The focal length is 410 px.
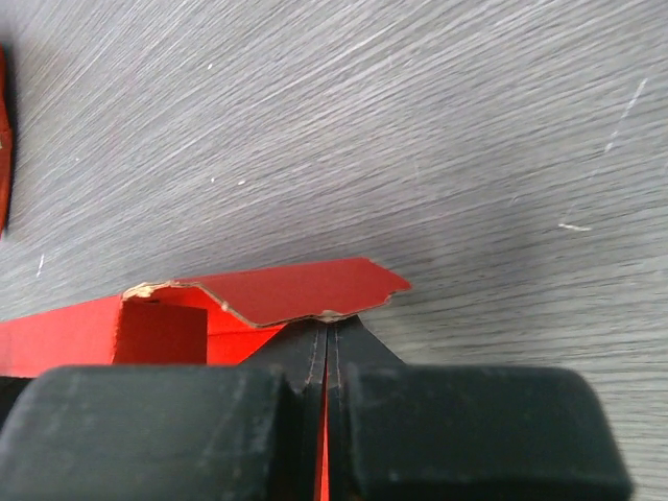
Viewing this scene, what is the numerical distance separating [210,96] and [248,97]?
2.9cm

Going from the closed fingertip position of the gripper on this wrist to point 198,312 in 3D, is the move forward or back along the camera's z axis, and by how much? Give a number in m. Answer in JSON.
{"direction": "back", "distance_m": 0.024}

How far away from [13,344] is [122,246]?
0.109 meters

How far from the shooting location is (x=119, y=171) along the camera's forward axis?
26.2 cm

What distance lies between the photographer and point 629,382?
0.115 m

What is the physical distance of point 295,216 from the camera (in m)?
0.180

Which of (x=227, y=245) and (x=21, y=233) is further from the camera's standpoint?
(x=21, y=233)

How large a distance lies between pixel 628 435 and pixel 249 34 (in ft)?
0.693

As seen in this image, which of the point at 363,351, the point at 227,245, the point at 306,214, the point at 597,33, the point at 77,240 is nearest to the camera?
the point at 363,351

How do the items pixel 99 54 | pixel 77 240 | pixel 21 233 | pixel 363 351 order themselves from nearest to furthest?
pixel 363 351 < pixel 99 54 < pixel 77 240 < pixel 21 233

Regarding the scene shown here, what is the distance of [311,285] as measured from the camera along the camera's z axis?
11.7cm

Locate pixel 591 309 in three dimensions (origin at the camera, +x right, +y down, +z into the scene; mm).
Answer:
(75, 17, 119)

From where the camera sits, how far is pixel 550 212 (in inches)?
4.86

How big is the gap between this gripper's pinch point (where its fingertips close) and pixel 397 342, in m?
0.032

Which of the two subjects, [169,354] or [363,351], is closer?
[363,351]

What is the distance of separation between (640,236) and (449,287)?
0.186 ft

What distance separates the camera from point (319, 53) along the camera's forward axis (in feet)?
0.552

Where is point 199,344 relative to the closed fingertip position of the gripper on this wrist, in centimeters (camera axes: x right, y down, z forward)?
(-3.9, 1.1, -2.4)

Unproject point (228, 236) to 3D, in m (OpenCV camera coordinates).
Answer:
(-0.054, -0.007, 0.206)

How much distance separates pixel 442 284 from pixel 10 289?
424 mm

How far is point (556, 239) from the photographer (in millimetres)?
123

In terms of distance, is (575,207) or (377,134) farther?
(377,134)

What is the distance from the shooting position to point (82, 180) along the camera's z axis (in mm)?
291

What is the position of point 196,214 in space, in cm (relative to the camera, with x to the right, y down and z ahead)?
(-7.5, -1.9, 21.9)

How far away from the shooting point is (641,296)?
0.112 m

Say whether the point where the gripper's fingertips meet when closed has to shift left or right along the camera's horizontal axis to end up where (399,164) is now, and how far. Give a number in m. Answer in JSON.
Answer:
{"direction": "right", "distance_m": 0.026}

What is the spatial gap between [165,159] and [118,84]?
0.071m
